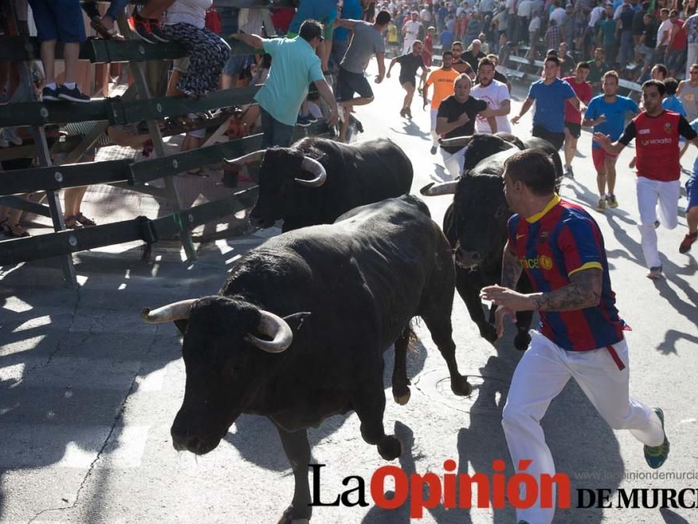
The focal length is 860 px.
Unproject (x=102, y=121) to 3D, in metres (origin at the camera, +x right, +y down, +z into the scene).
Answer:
(-2.76, -1.57, 9.62)

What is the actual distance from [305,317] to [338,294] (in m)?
0.66

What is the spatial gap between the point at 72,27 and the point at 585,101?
35.4ft

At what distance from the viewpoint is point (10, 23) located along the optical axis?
8.29m

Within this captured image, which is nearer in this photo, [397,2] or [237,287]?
[237,287]

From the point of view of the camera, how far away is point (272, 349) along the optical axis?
13.2ft

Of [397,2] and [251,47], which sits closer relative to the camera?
[251,47]

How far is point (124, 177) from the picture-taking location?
8944 mm

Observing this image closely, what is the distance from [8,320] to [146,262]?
2148 millimetres

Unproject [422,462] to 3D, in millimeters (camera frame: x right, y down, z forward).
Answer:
(485, 1329, 5748)

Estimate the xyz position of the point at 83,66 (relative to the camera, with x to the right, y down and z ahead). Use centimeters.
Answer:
(-320, -236, 1036)

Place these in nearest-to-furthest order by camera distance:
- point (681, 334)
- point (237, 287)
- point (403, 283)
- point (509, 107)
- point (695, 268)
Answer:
point (237, 287), point (403, 283), point (681, 334), point (695, 268), point (509, 107)

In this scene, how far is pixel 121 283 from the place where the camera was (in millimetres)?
8835

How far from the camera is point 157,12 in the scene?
953 cm

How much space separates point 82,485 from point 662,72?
12.5 metres

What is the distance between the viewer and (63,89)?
26.6ft

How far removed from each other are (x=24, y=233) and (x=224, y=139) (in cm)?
440

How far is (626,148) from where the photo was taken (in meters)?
19.5

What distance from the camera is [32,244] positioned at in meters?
8.00

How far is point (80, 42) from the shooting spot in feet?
27.0

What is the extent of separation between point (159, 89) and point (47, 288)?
10.9 ft

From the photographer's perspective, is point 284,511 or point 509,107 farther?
point 509,107

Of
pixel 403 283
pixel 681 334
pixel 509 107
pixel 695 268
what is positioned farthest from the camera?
pixel 509 107
